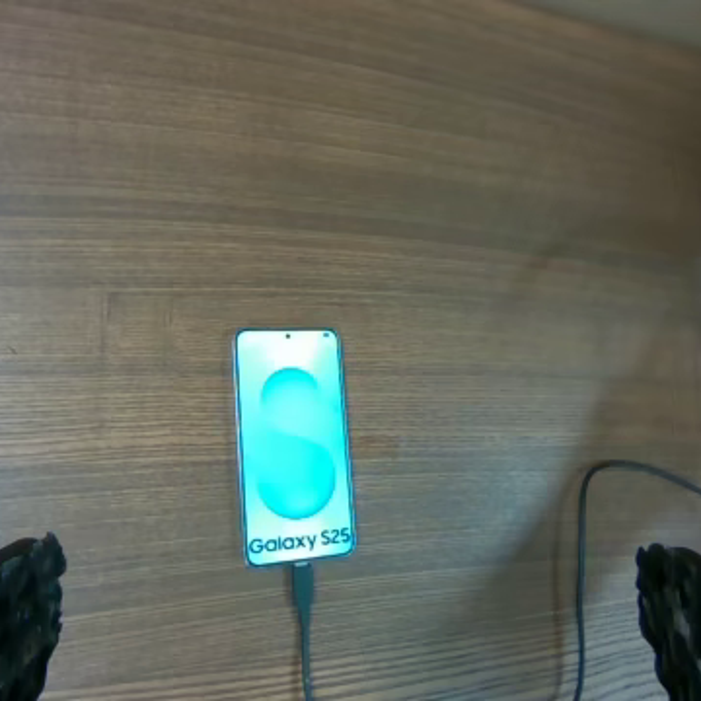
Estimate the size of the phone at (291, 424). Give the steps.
Real size ≈ 14.4 cm
Endpoints: (285, 329), (300, 560)
Size in pixels = √((300 - 285)² + (560 - 329)²) = 231 px
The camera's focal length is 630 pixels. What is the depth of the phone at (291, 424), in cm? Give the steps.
Depth = focal length · real size / size in pixels = 630 · 14.4 / 231 = 39.3 cm
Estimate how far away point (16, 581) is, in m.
0.09
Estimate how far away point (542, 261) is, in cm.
50.6
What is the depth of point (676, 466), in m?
0.52
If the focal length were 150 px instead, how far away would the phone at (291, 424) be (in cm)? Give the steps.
Depth = focal length · real size / size in pixels = 150 · 14.4 / 231 = 9.4 cm
